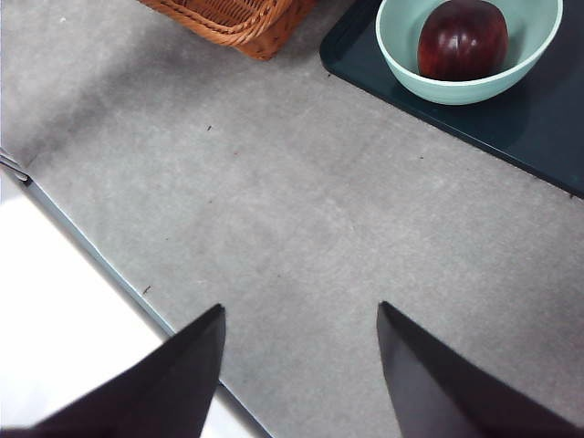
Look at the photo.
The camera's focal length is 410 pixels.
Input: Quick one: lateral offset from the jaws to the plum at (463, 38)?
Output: The lateral offset of the plum at (463, 38) from the gripper fingertips is 10.9 cm right.
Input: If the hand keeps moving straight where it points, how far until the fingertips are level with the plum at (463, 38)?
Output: Along the tool axis, the plum at (463, 38) sits beyond the tool tip by 19.6 cm.
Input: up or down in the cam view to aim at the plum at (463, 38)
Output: Per the wrist feed, pointing the jaws at the plum at (463, 38) needs a move up.
